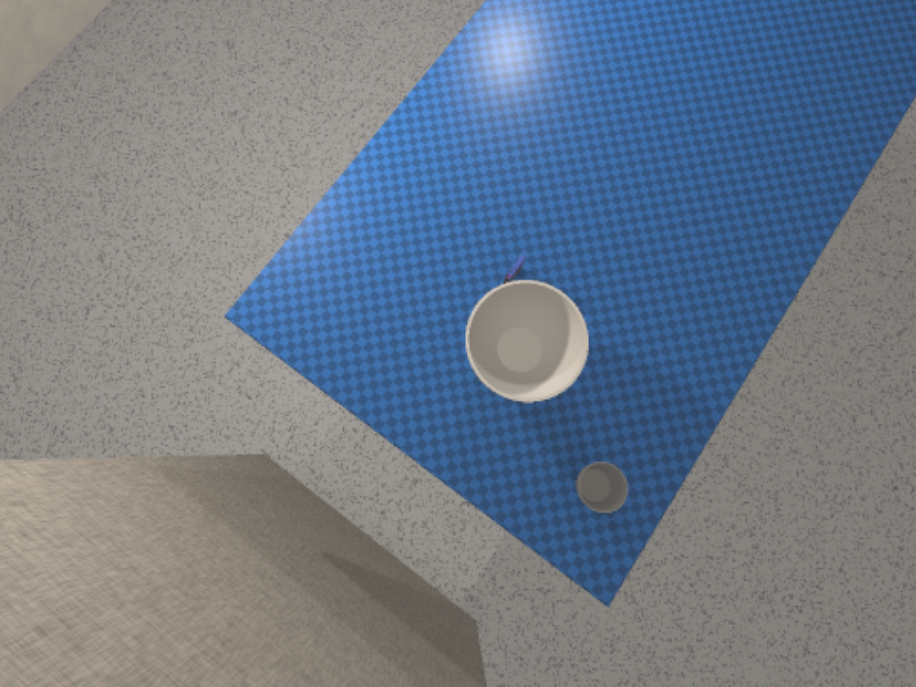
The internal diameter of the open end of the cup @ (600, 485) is 6.6 centimetres.
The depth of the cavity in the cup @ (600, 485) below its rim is 5.6 centimetres.
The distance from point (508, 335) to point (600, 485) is 26.2 centimetres.
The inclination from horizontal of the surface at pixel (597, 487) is 1°.
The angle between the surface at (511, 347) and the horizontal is 0°.
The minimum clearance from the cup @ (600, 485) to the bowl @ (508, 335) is 11.1 centimetres.
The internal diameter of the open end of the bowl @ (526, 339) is 16.7 centimetres.
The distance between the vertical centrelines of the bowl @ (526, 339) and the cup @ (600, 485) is 23.0 centimetres.
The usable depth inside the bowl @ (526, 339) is 9.3 centimetres.
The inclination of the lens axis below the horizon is 81°.
